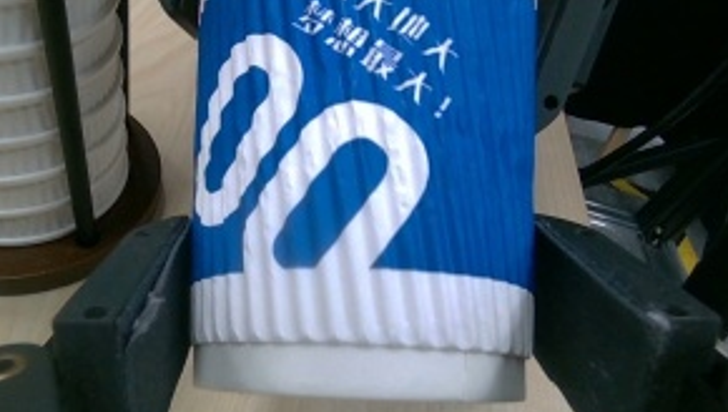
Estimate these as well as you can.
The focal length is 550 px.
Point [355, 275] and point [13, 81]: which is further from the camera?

Point [13, 81] is further away.

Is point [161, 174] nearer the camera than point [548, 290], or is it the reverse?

Point [548, 290] is closest.

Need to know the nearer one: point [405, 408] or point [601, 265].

Point [601, 265] sits closer.

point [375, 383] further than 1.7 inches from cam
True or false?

True.

